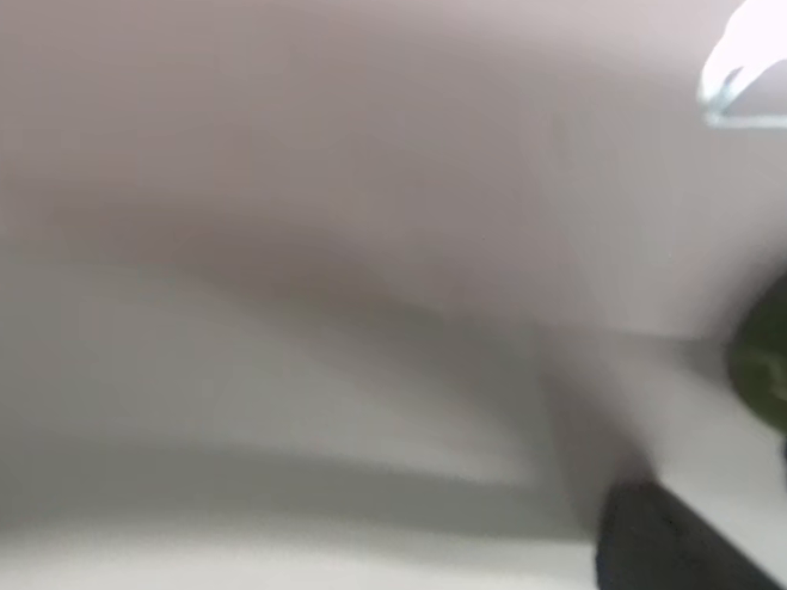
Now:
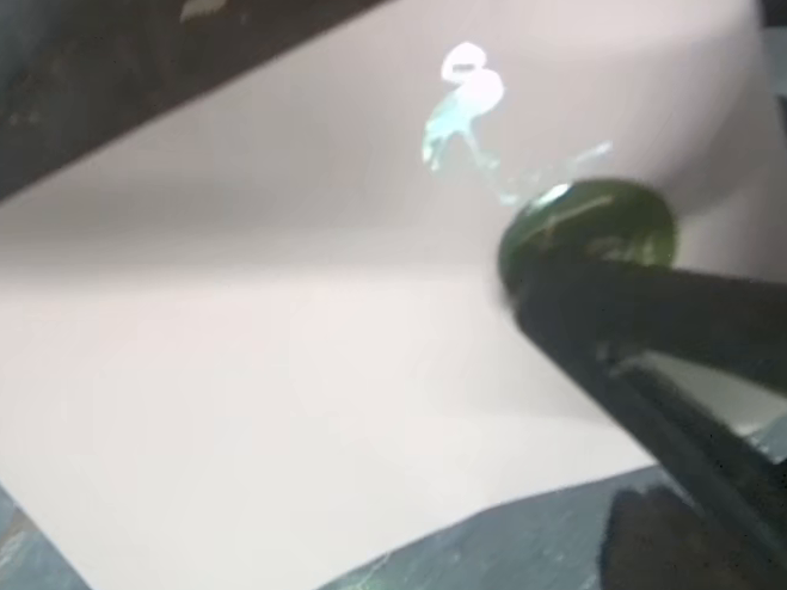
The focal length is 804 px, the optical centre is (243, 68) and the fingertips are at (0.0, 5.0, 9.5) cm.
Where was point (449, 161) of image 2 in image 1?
[745, 115]
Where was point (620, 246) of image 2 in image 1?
out of view
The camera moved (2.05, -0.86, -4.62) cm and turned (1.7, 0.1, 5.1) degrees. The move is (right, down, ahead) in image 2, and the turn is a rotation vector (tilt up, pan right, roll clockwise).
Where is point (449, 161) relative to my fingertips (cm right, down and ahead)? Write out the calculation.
Same point in image 1: (745, 115)
Lens distortion: small
Corrected for the turn = (745, 115) rotated by (-1.7, -0.1, -5.1) degrees = (747, 94)
Shift in x = 747 - 449 = 298 px
Pixels from centre = 747 - 243 = 504 px
Depth = (focal length × move right - pixels from centre × move ahead) / shift = (804 × 2.05 - 504 × (-4.62)) / 298 = (1648.2 - (-2328.48)) / 298 = 3976.68 / 298 = 13.3 cm
Right of the camera = (x - centre x) × depth / focal length = (449 - 243) × 13.3 / 804 = 3.4 cm
Down from the camera = (y - centre y) × depth / focal length = (161 - 68) × 13.3 / 804 = 1.5 cm
From the fingertips = (right, down, depth) - fingertips = (3.4, 1.5, 13.3) - (0.0, 5.0, 9.5) = (3.4, -3.5, 3.8) cm
Is that point where the fingertips would close? no
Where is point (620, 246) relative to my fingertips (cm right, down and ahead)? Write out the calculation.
Same point in image 1: out of view, so can't triangulate
Depth by eye ≈ 14.3 cm
Right of the camera ≈ 6.7 cm
Down from the camera ≈ 3.0 cm
From the fingertips = (right, down, depth) - fingertips = (6.7, 3.0, 14.3) - (0.0, 5.0, 9.5) = (6.7, -2.0, 4.8) cm
Is that point where the fingertips would close? no
